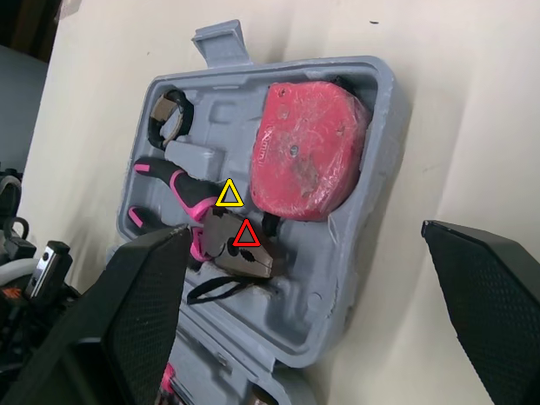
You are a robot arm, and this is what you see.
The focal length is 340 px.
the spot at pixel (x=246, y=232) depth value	16.2 centimetres.
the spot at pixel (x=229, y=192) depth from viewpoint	18.0 centimetres.
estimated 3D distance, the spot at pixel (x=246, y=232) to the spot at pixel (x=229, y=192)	2.9 centimetres.
